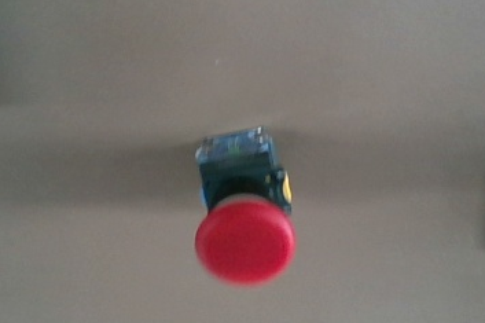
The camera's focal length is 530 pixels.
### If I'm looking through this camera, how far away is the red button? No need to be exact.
20 centimetres

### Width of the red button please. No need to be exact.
4 centimetres

